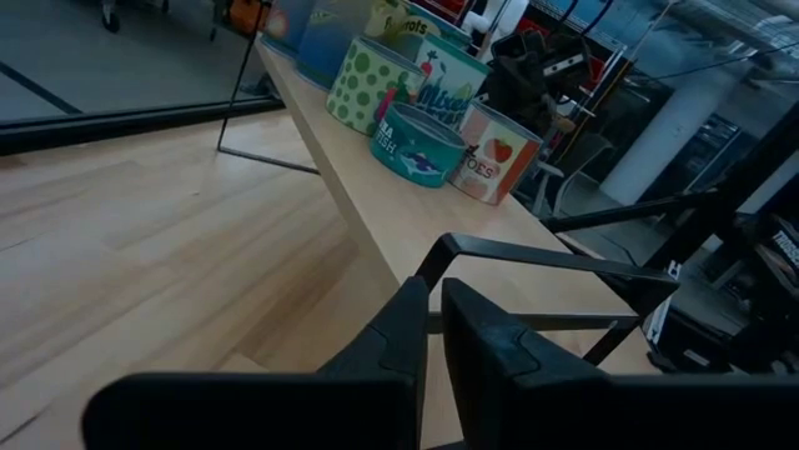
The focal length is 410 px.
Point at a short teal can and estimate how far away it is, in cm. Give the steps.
Pixel: (417, 148)
Edges: (380, 125), (454, 168)
Size in the image = sqrt((454 - 380)^2 + (168 - 125)^2) = 86 px
Physical size: about 5.8 cm
Depth = focal length * physical size / size in the image = 410 * 5.8 / 86 = 27.7 cm
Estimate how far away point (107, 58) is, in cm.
256.2
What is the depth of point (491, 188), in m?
0.302
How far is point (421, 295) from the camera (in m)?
0.092
